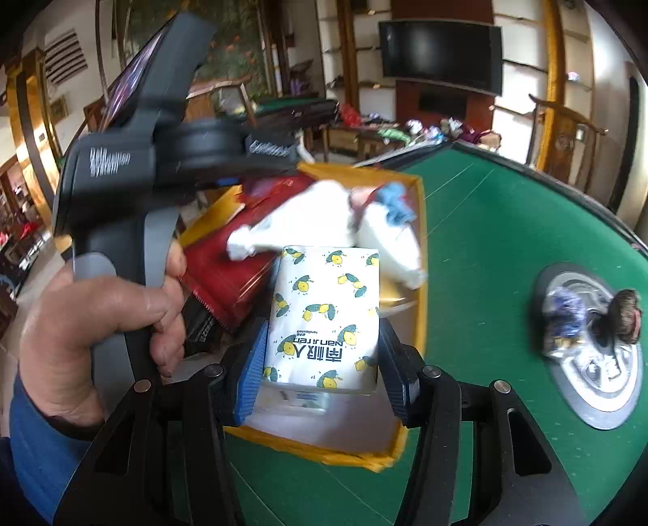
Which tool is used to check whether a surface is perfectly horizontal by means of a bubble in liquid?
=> A spirit level
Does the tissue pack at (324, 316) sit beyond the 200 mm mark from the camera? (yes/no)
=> no
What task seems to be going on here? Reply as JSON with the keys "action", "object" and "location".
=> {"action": "picking up or placing", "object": "white patterned pack", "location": "yellow-rimmed container on a green table"}
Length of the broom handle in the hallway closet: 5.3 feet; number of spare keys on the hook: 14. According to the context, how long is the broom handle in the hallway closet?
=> 5.3 feet
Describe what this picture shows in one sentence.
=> A hand holds a black gripper device whose jaws are around a white pack with a yellow and green pattern, above a yellow-rimmed container of assorted items on a green table.
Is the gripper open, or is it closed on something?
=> Closed on a patterned pack
